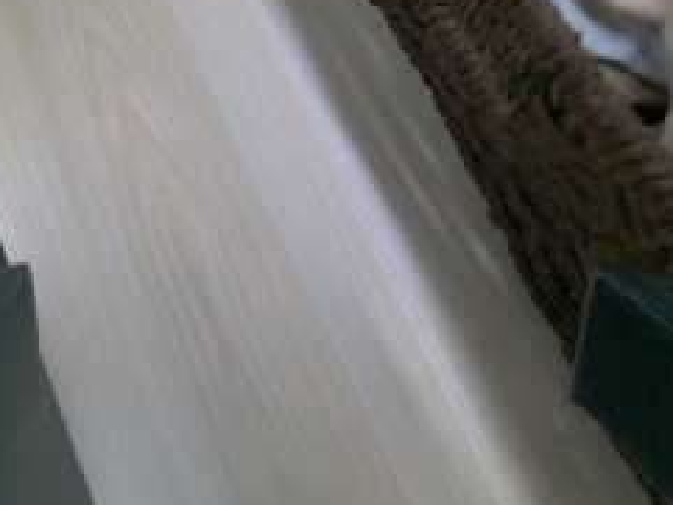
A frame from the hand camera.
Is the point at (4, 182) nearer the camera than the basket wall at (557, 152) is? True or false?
false
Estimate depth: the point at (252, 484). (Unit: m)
0.215 m
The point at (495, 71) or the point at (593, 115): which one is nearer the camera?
the point at (593, 115)
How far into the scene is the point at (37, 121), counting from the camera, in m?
0.245 m
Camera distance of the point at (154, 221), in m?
0.233 m
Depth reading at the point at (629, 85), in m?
0.217 m
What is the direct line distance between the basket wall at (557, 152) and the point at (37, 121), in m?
0.207 m
